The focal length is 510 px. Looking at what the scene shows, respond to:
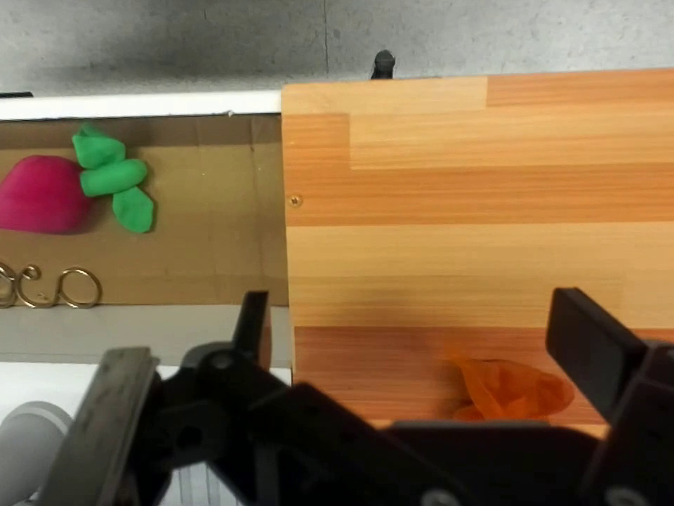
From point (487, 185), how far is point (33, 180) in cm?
31.1

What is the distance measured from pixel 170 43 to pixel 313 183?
0.670m

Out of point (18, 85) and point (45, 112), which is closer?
point (45, 112)

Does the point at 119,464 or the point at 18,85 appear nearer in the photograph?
the point at 119,464

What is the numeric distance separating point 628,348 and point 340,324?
0.639 ft

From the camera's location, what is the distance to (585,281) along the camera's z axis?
302 mm

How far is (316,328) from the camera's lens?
0.311 m

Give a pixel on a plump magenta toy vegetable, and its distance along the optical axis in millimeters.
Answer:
(38, 195), 368 millimeters

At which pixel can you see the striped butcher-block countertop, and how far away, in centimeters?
(503, 268), 30.1 centimeters

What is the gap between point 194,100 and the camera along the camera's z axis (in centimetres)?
29.1

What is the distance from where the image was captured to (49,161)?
369 mm

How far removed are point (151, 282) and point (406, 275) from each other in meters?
0.222

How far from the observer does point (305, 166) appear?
11.04 inches

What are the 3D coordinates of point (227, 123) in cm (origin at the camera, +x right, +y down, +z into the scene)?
(-7.6, -9.0, 35.6)

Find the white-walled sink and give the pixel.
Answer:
(186, 105)

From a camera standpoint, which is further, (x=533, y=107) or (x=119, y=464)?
(x=533, y=107)

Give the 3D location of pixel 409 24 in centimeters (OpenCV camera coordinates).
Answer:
(11.0, -34.6, 78.6)

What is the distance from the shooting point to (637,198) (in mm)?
287

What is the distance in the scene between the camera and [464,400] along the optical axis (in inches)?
12.73

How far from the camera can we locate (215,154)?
0.366 m
